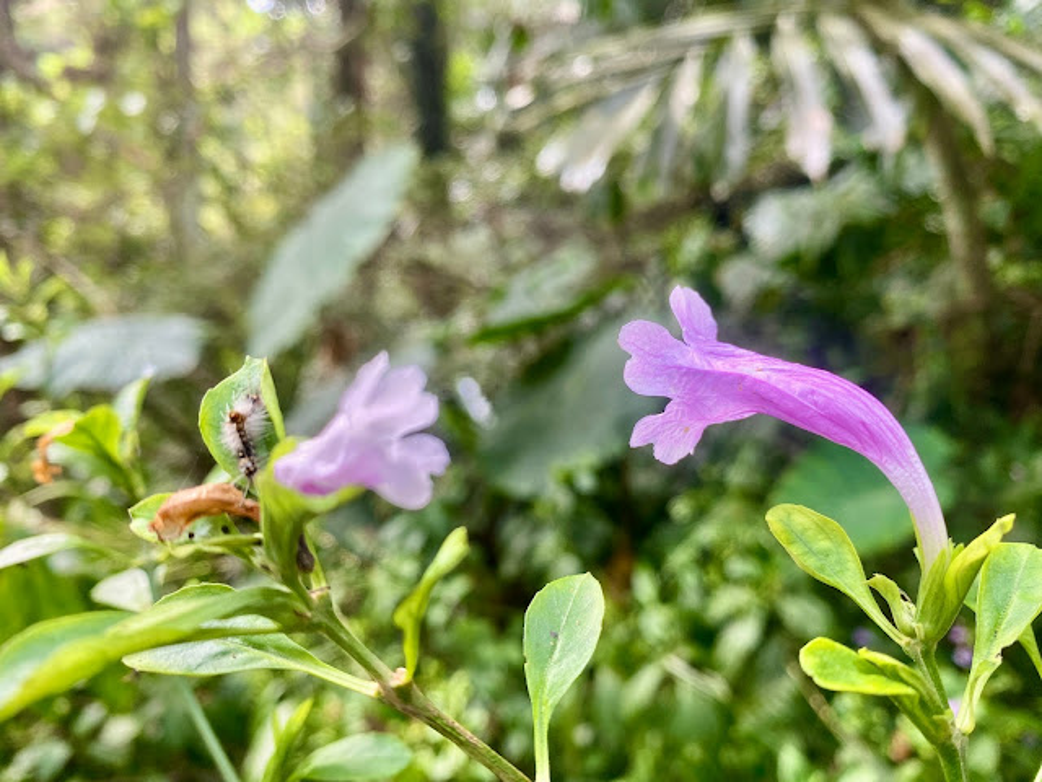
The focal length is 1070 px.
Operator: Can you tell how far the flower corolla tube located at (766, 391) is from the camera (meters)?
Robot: 0.12m
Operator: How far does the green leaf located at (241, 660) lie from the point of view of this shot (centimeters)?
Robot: 11cm
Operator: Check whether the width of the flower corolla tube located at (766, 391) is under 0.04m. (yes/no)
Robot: yes
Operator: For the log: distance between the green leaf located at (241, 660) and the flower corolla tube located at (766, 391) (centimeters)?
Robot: 6cm
